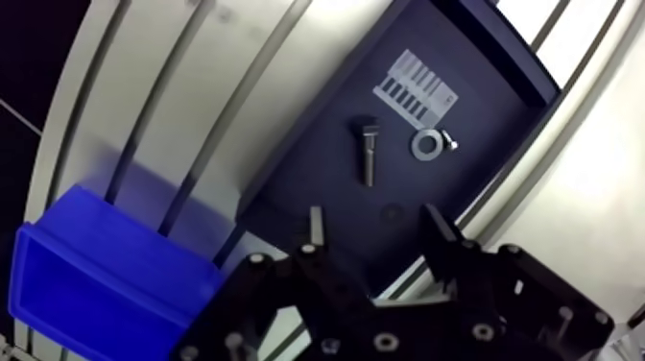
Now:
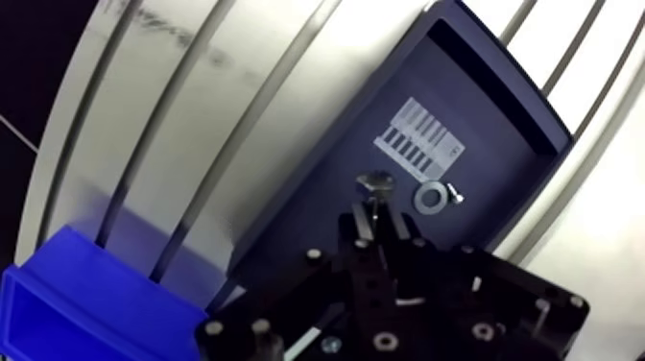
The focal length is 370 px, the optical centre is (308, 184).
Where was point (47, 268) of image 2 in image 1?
[59, 225]
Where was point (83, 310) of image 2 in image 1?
[97, 263]
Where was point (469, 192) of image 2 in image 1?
[463, 139]
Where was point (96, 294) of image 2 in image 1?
[108, 247]
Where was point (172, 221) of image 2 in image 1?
[180, 173]
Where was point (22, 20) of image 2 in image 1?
[14, 0]
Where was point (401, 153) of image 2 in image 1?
[398, 101]
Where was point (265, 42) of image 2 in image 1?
[268, 2]
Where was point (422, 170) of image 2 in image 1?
[418, 118]
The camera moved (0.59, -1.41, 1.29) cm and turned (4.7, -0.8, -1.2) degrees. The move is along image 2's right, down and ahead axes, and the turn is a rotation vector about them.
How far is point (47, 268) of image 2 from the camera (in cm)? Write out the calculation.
Match in image 1: (59, 225)
Lens distortion: too large to triangulate
Estimated depth ≈ 19.0 cm
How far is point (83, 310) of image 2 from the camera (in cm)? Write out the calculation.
Match in image 1: (97, 263)
Lens distortion: too large to triangulate
Estimated depth ≈ 18.8 cm
